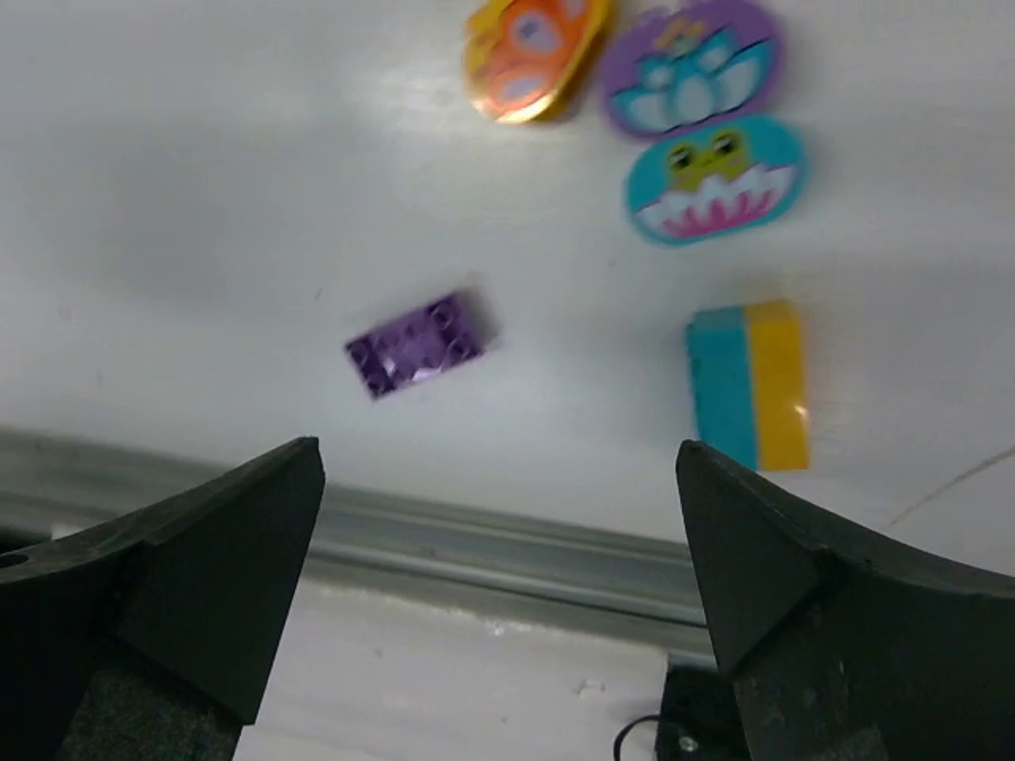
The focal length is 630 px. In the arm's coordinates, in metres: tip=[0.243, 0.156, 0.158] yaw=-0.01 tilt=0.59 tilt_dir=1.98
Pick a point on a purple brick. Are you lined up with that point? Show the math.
Purple brick: pixel (432, 340)
Going straight down, the gripper lands at: (594, 315)
Gap right in the image ~ -0.071 m
Gap up in the image ~ -0.011 m
Image right, in the arm's axes = (cos(yaw), sin(yaw)) = (cos(-0.01), sin(-0.01)) = (1.000, -0.010)
Image up, in the arm's axes = (-sin(yaw), cos(yaw)) = (0.010, 1.000)
Move = gap right * image right + gap up * image up = -0.071 * (1.000, -0.010) + (-0.011) * (0.010, 1.000) = (-0.071, -0.010) m
New position = tip + move = (0.243, 0.156) + (-0.071, -0.010) = (0.172, 0.146) m
Length of the move = sqrt((-0.071)**2 + (-0.010)**2) = 0.072 m
Lined up (within 0.02 m)? 0.072 >= 0.02, so no
